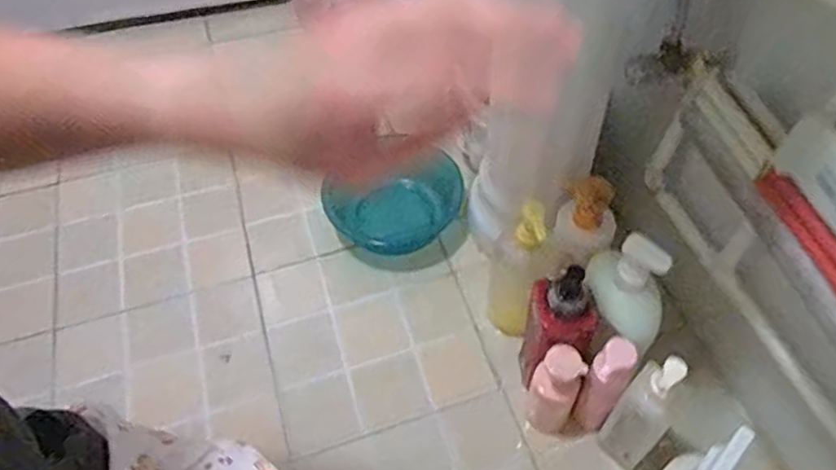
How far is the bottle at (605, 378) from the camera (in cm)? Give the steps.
Edges: (627, 339), (582, 428)
True size ~ 12.4 cm
Size in the image = sqrt((627 - 582)**2 + (428 - 339)**2) = 100 px
Focal length ~ 640 px
Distance = focal length * true size / size in the image = 640 * 12.4 / 100 = 79.4 cm
